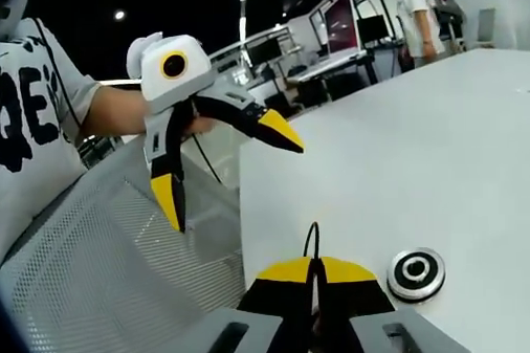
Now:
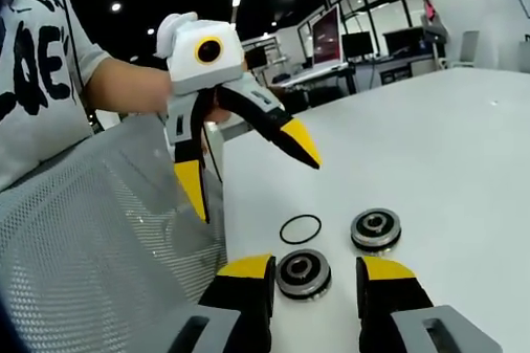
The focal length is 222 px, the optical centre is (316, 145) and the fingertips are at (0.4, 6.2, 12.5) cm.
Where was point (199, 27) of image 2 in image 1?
[161, 45]
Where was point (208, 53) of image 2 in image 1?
[174, 68]
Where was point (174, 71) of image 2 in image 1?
[146, 91]
